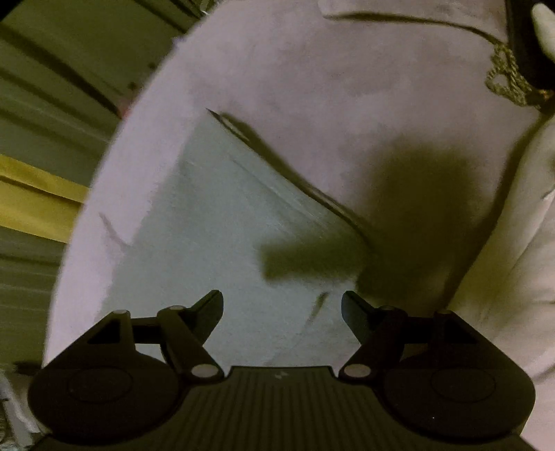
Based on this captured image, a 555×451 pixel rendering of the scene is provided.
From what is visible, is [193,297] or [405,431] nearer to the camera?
[405,431]

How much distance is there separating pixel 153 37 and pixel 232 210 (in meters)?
1.173

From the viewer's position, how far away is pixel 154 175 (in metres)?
0.306

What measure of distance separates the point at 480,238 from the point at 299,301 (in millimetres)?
147

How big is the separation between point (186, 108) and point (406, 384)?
376 mm

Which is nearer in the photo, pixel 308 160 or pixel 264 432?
pixel 264 432

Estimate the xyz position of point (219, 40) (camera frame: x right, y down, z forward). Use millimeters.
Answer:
(-104, -333, 328)

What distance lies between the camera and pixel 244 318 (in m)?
0.209

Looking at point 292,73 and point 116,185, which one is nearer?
point 292,73

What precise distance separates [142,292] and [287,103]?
0.265 m

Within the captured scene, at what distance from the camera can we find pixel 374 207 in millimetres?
184

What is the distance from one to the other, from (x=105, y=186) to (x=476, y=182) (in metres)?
0.539

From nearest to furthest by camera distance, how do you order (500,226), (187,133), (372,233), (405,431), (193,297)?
(405,431)
(500,226)
(372,233)
(193,297)
(187,133)

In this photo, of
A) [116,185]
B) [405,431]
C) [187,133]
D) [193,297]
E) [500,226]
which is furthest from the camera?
[116,185]

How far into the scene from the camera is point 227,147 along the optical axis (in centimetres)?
25.1

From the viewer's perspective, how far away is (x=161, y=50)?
2.759 ft

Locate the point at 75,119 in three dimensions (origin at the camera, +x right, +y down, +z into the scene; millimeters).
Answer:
(-874, -510, 741)

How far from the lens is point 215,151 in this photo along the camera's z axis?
0.257m

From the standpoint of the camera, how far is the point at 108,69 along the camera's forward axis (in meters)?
0.731

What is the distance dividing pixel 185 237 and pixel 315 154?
0.149 meters

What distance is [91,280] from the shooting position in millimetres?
359

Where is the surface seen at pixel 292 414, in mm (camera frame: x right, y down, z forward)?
(2, 36, 44)

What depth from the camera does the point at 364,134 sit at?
194 millimetres
